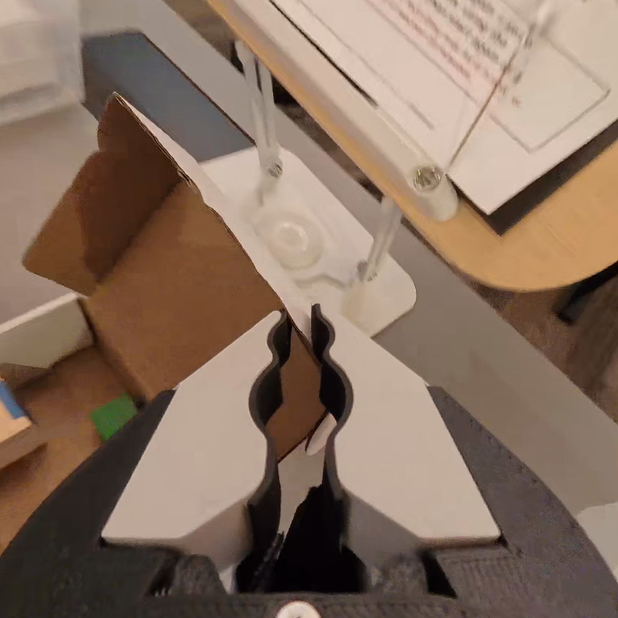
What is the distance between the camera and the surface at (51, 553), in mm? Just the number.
56
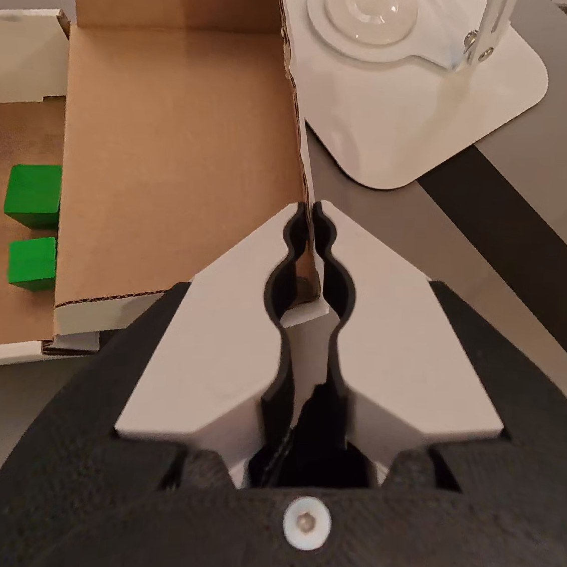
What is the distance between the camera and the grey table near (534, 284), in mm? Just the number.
222
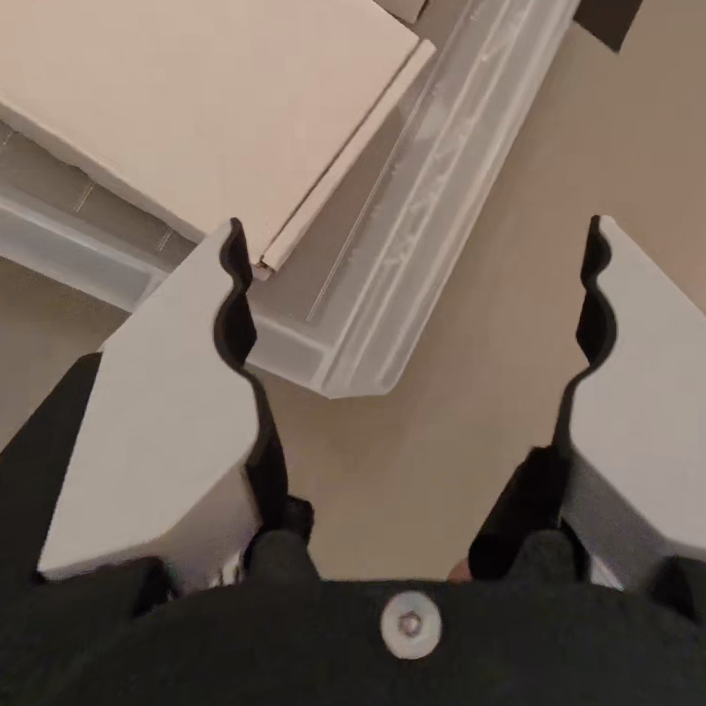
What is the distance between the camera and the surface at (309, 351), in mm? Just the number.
197
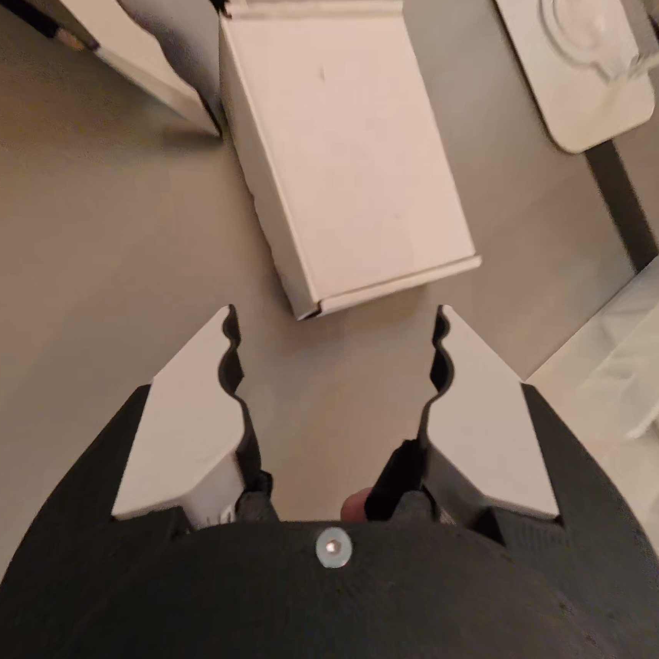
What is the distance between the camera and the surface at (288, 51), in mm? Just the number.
163
